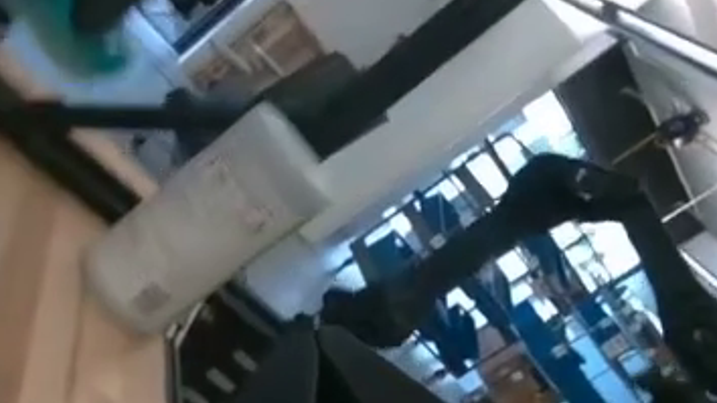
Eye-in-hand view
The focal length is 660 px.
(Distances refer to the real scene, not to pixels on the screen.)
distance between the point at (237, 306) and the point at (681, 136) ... 17 ft.
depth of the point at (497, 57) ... 15 ft.
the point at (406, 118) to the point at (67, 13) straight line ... 15 ft.
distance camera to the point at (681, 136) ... 17 ft.
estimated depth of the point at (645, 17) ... 12 ft.
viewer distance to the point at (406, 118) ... 15 ft.
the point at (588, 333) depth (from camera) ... 18 ft.
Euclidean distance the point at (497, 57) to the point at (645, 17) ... 4 ft.
